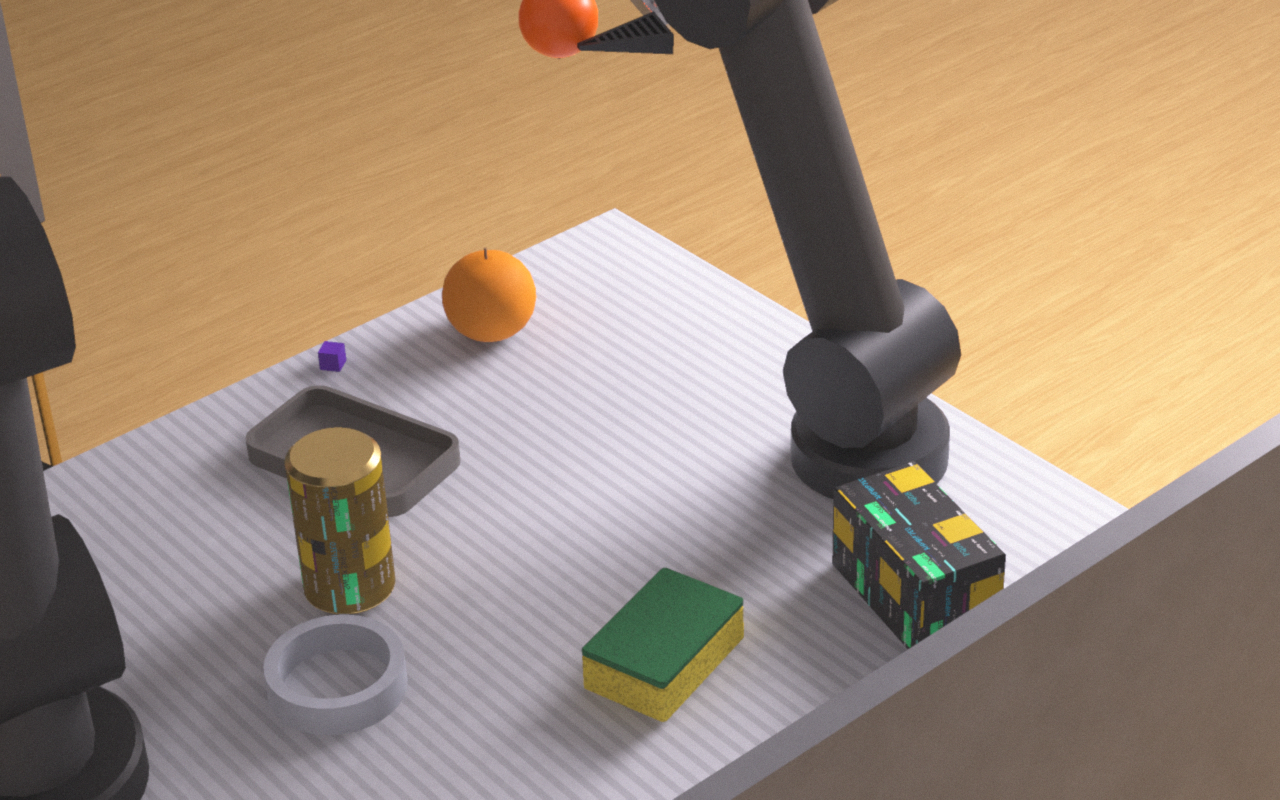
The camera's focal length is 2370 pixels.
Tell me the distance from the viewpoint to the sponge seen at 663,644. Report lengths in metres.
1.59
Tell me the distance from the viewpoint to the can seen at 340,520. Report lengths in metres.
1.63
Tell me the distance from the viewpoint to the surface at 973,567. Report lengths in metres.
1.60
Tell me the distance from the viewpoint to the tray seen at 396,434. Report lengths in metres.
1.85
